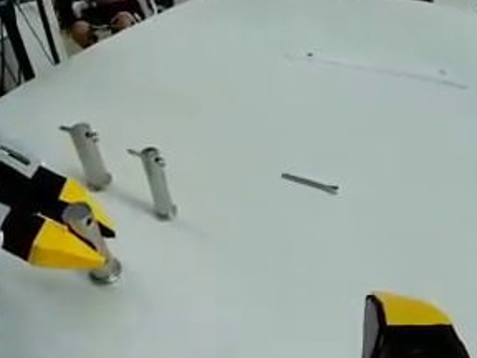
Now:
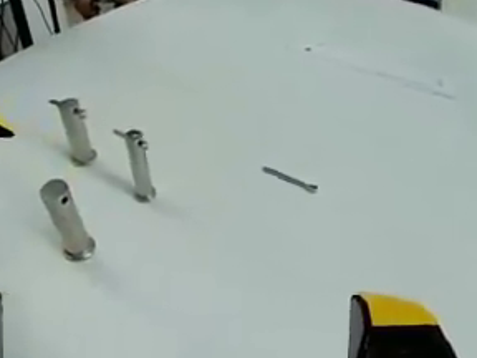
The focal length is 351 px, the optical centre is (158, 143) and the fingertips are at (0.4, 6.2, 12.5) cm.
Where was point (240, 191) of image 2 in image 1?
[260, 200]
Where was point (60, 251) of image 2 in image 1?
[87, 276]
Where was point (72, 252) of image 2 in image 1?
[98, 277]
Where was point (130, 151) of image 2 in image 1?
[147, 170]
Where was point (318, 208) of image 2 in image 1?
[337, 210]
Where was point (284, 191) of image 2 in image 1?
[303, 195]
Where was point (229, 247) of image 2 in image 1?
[254, 257]
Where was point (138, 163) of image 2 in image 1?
[156, 181]
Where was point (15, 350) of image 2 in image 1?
out of view
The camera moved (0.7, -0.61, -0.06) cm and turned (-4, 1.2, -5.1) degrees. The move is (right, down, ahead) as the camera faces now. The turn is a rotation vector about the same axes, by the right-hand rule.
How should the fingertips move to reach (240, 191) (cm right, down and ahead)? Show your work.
Match in image 1: (260, 200)
Lens distortion: small
Corrected for the turn = (260, 200) rotated by (4, -1.2, 5.1) degrees = (247, 183)
Disparity in y = 183 - 191 = -8 px, too small to triangulate
Depth by eye: about 28.8 cm
Right of the camera: about 7.0 cm
Down from the camera: about 4.0 cm
Offset = (right, down, depth) - fingertips = (7.0, 4.0, 28.8) - (0.4, 6.2, 12.5) = (6.6, -2.2, 16.3) cm
Would closing now pinch that exact spot? no
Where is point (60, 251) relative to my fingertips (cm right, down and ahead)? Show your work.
Match in image 1: (87, 276)
Lens distortion: too large to triangulate
Depth by eye: about 25.6 cm
Right of the camera: about -7.6 cm
Down from the camera: about 8.3 cm
Offset = (right, down, depth) - fingertips = (-7.6, 8.3, 25.6) - (0.4, 6.2, 12.5) = (-8.0, 2.1, 13.1) cm
Would closing now pinch that exact spot? no
